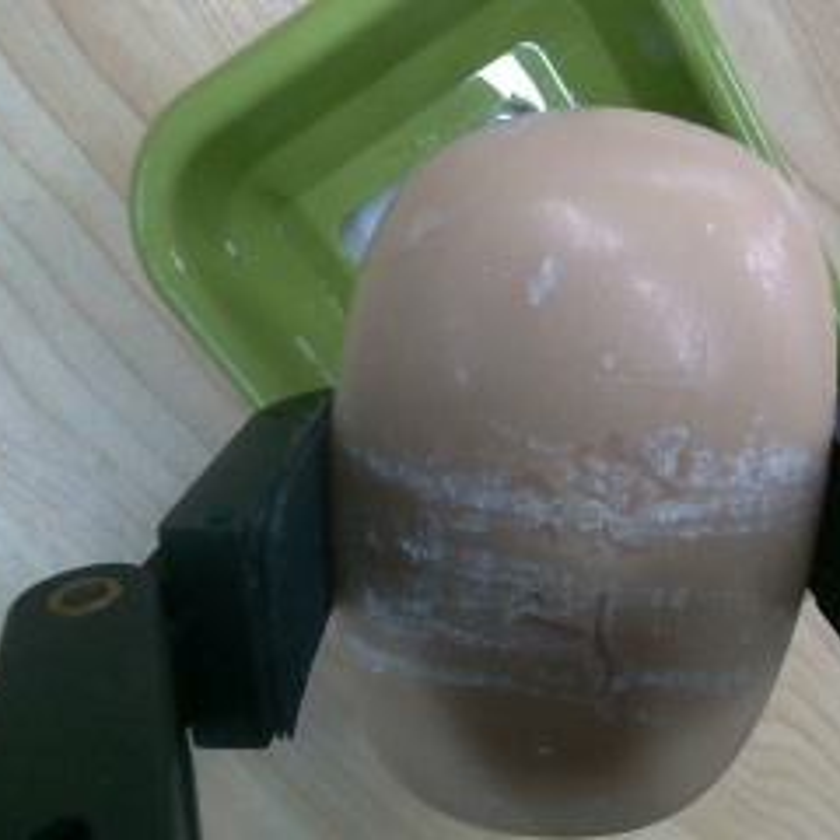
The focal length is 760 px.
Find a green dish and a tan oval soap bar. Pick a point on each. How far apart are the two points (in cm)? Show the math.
Green dish: pixel (281, 148), depth ~ 12.7 cm
Tan oval soap bar: pixel (582, 400), depth ~ 6.6 cm
Difference in the image plane ~ 6.3 cm
Depth difference = 12.7 - 6.6 = 6.1 cm
Straight-line distance = sqrt(difference in the image plane**2 + depth difference**2) = sqrt(6.3**2 + 6.1**2) = 8.8 cm
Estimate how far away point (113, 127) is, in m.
0.135
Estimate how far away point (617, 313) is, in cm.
6.5
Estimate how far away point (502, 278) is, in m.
0.065
